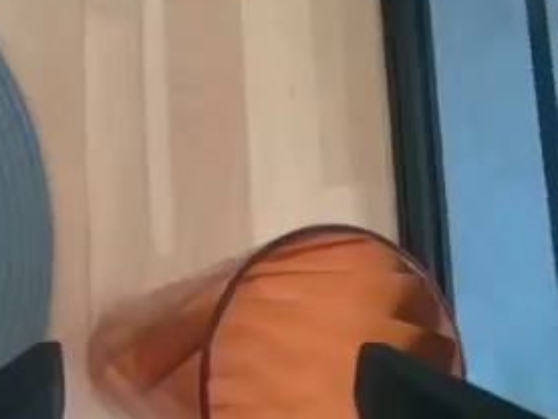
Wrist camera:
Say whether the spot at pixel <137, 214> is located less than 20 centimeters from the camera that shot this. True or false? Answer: False.
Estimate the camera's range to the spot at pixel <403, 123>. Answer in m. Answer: About 0.43 meters.
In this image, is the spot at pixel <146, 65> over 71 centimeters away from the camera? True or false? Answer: False.
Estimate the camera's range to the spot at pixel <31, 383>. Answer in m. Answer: About 0.08 meters.
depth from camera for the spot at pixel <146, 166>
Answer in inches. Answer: About 13 inches.
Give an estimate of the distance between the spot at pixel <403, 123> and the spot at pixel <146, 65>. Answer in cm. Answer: About 17 centimeters.
